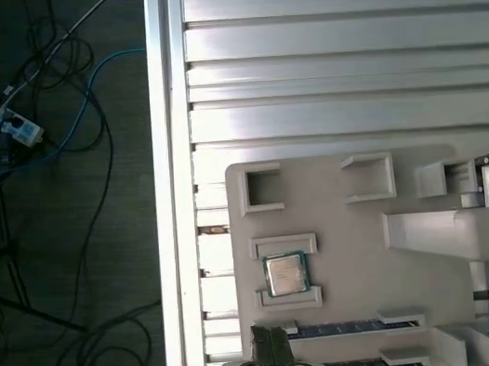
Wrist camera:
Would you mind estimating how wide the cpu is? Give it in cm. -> 3.7 cm.
